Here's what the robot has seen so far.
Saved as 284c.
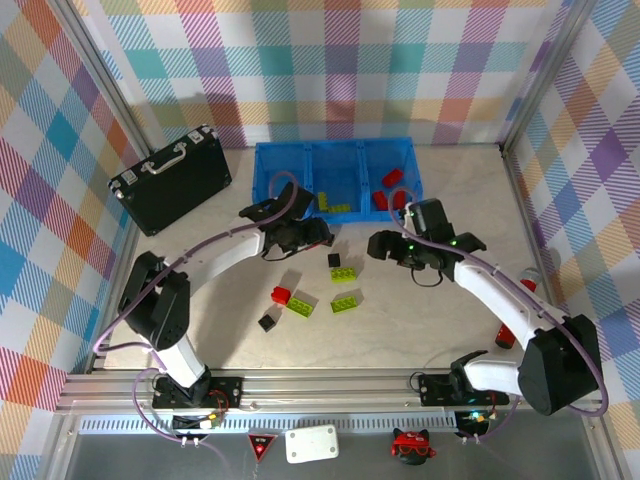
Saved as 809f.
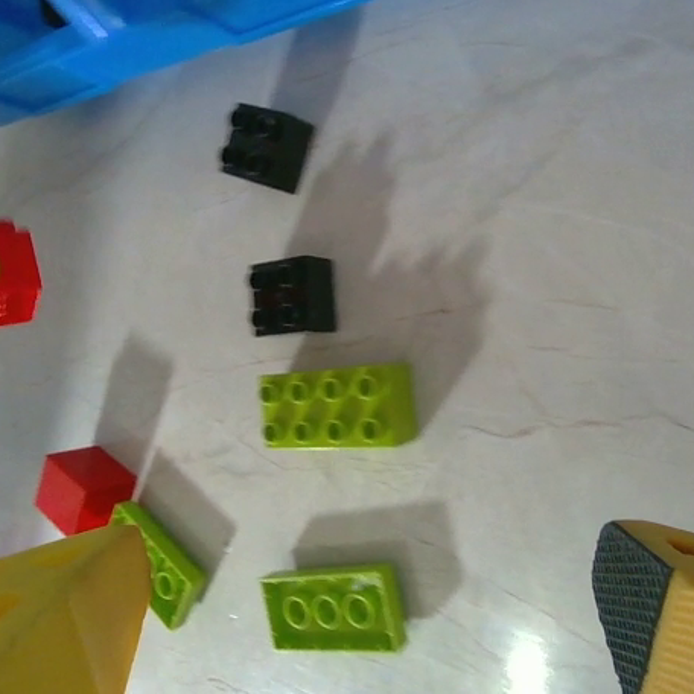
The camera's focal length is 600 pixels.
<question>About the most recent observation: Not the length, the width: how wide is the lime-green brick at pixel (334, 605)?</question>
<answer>0.034m.</answer>
